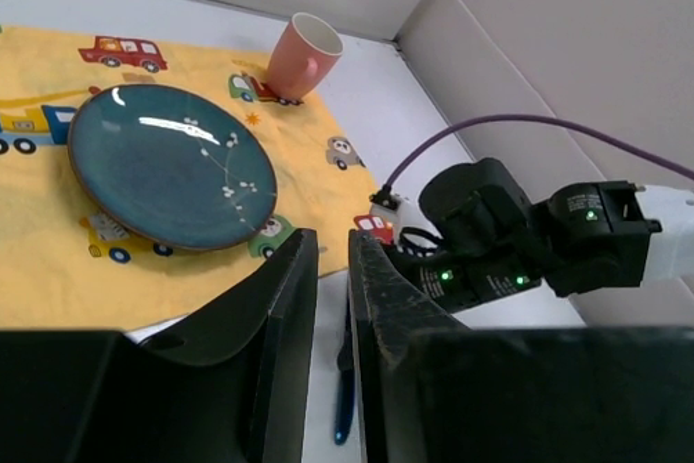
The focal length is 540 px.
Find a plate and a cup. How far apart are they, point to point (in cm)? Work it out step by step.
Plate: pixel (163, 161), depth ≈ 55.6 cm
Cup: pixel (308, 47), depth ≈ 69.1 cm
Gap in the image plane ≈ 20.4 cm
Depth gap = 69.1 − 55.6 = 13.5 cm
Distance = √(gap in the image plane² + depth gap²) = √(20.4² + 13.5²) = 24.5 cm
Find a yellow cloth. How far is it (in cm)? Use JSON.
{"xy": [25, 267], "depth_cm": 41.8}
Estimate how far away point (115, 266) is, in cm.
46.0
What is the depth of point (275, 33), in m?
0.87
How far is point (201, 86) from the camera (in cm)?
67.1
